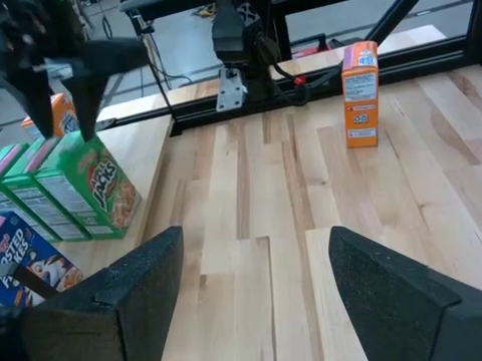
Swinging the camera right or left: which one points it more away from the green cereal box at column 82, row 178?
right
Does the left half of the photo contain less or more of the orange box at column 359, row 75 than the right half?
less
